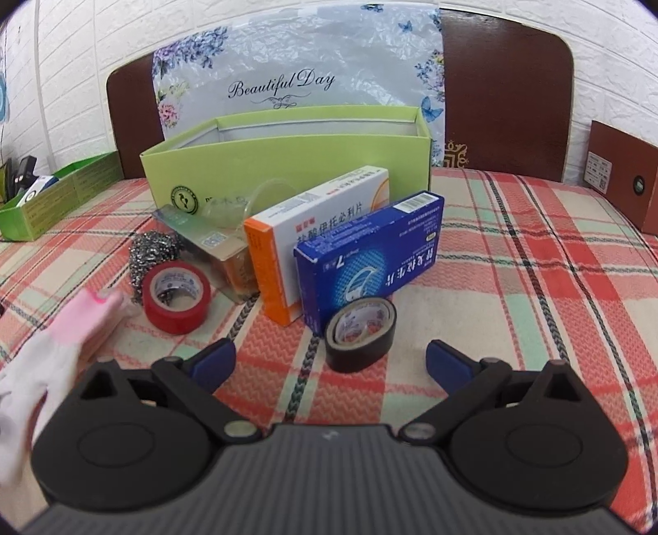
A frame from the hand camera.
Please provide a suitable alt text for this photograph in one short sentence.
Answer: A view over a dark gripper shows assorted household items and boxes on a plaid tablecloth.
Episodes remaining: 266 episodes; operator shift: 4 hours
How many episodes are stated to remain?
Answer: 266 episodes
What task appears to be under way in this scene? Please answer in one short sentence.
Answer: The gripper appears to be positioned to pick up or sort the small items on the table, although the exact task is not certain.
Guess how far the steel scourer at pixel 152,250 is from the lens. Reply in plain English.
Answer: Estimated at 0.199 meters.
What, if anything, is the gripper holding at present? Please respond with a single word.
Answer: Nothing
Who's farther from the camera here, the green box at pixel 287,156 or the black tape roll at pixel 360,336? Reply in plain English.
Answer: The green box, by depth.
